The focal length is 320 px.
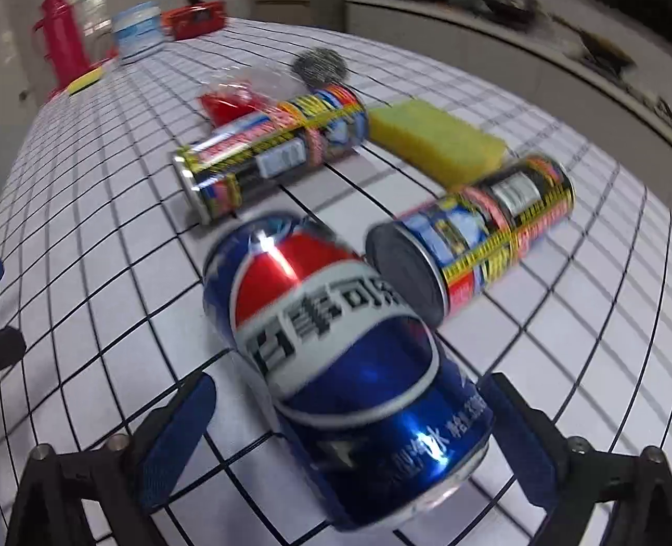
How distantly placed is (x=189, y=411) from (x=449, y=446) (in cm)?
7.6

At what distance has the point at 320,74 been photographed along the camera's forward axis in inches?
10.39

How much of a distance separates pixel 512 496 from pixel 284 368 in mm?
120

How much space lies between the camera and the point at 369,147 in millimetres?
242

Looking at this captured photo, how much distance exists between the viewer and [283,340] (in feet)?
0.28

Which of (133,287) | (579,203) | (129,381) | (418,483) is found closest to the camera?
(418,483)

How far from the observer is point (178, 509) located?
101 millimetres

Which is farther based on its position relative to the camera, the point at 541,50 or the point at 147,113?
the point at 541,50

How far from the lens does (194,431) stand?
86mm

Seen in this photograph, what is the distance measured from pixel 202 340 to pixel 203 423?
6.3cm

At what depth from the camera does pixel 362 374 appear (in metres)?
0.08

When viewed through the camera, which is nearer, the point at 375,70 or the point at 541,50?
the point at 375,70

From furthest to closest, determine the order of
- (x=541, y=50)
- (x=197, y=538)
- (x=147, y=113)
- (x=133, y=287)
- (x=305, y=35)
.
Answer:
(x=541, y=50), (x=305, y=35), (x=147, y=113), (x=133, y=287), (x=197, y=538)

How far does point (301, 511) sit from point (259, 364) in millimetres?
73

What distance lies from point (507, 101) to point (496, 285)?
29.7 centimetres

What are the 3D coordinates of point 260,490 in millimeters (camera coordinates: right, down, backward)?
(-33, 91, -109)

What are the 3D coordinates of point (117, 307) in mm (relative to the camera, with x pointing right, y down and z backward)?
(-134, 20, -162)

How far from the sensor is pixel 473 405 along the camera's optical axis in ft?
0.25

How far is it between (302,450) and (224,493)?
0.07 metres

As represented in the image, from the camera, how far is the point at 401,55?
401 millimetres

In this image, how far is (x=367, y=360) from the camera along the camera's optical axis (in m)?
0.08

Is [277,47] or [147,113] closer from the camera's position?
[147,113]

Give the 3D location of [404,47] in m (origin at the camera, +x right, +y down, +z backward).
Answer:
(0.379, -1.306, -1.474)
